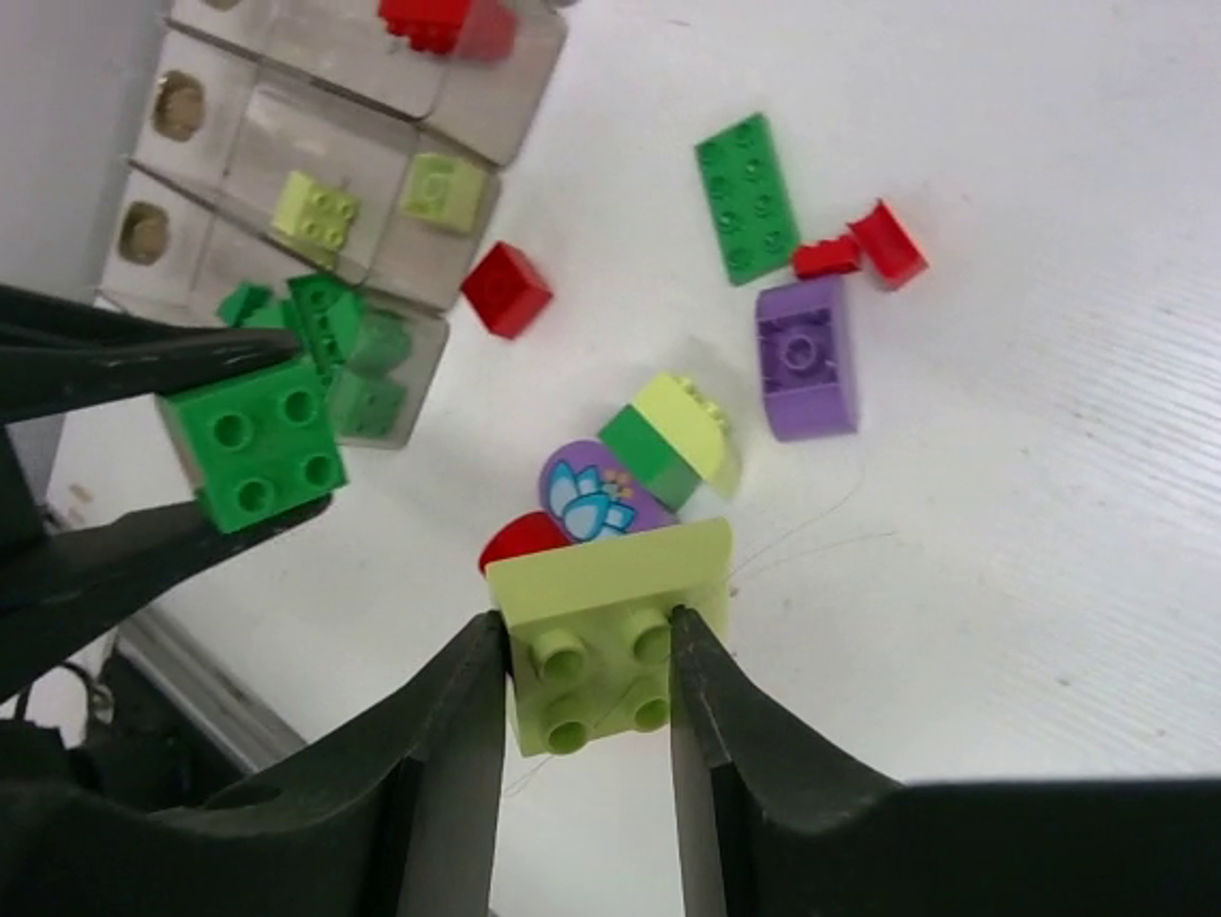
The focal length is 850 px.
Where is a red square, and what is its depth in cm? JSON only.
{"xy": [506, 290], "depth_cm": 39.5}
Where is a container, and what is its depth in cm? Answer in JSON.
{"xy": [285, 97], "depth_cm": 50.3}
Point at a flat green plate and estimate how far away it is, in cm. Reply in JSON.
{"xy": [746, 198], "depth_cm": 34.7}
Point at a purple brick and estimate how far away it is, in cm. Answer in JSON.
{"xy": [808, 354], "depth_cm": 33.0}
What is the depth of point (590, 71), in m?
0.40
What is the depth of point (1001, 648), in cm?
30.7
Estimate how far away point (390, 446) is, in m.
0.45
